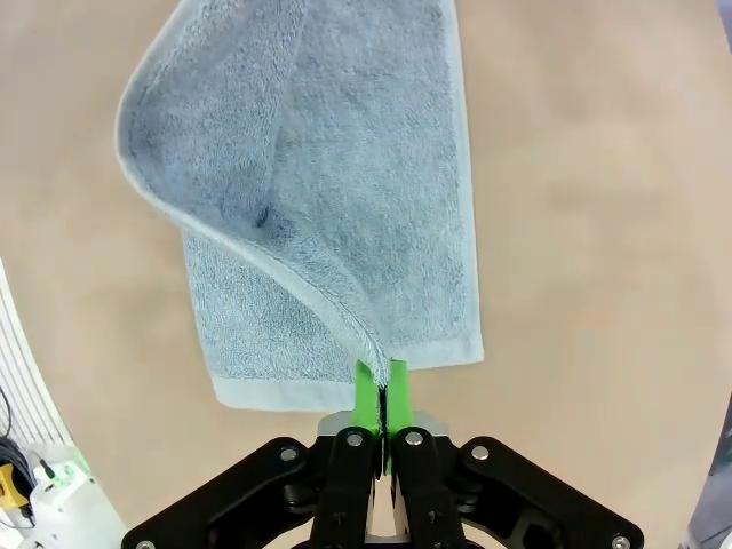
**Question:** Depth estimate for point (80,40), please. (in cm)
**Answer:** 20.5 cm

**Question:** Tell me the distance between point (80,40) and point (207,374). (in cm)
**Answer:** 25.8 cm

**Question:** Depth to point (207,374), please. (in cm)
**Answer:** 26.5 cm

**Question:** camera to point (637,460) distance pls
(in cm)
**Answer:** 26.8 cm

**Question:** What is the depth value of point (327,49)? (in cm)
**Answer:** 20.4 cm

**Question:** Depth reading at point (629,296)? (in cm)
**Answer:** 23.2 cm

